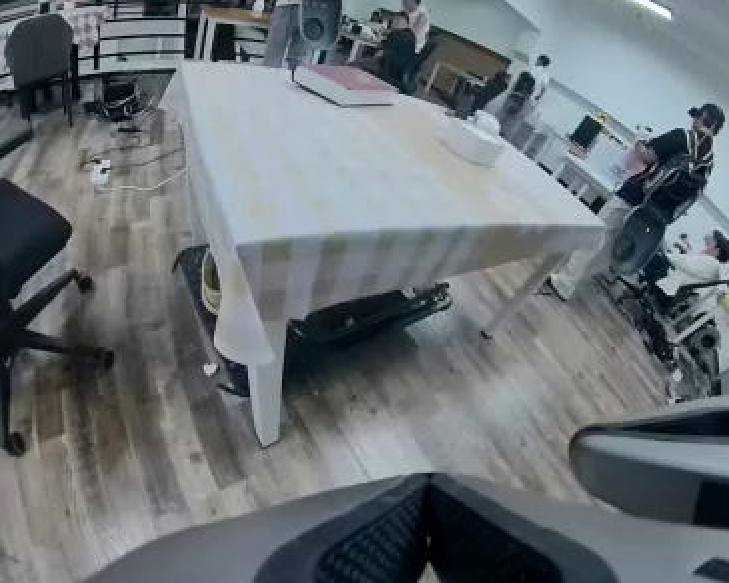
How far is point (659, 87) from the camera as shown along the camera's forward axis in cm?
273.8

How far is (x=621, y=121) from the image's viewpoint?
10.805ft

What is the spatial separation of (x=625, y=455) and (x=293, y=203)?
36.3 centimetres

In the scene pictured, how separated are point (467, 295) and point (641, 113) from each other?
4.623 m

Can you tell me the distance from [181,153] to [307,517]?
2242 millimetres

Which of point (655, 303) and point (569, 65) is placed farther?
point (569, 65)

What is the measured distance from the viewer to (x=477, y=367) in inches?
49.75

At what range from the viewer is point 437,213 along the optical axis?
446 mm

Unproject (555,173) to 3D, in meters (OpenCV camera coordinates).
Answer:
(1.576, -1.067, 2.196)

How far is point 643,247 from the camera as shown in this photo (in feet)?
2.954

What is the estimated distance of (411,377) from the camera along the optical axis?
1132 mm

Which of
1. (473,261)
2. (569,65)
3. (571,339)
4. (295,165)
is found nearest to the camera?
(295,165)

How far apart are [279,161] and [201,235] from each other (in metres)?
0.779

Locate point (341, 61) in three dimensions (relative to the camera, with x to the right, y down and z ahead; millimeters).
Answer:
(-481, -3502, 4179)

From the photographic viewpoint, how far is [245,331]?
1.100 ft

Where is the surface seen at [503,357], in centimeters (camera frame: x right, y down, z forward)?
(68.3, 32.3, 135.9)

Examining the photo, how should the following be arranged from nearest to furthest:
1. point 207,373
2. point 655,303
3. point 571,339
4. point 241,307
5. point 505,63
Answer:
1. point 241,307
2. point 207,373
3. point 571,339
4. point 655,303
5. point 505,63

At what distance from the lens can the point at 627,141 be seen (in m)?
3.302

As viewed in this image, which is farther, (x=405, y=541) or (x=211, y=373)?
(x=211, y=373)

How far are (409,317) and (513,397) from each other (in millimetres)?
632

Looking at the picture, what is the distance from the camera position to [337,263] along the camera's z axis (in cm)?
36.9

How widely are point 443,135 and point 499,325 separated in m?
0.953

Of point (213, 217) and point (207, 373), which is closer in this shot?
point (213, 217)
